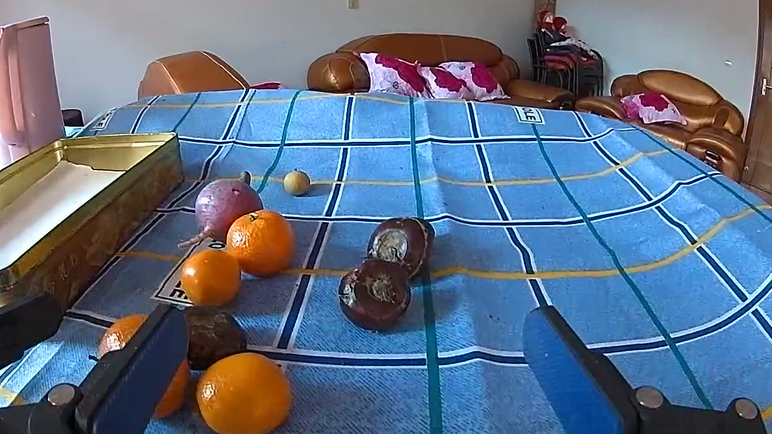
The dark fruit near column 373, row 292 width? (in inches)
1.5 in.
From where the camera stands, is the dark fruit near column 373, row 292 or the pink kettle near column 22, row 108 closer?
The dark fruit.
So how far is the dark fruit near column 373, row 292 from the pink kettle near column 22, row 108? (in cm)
54.9 cm.
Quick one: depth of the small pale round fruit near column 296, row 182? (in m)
0.378 m.
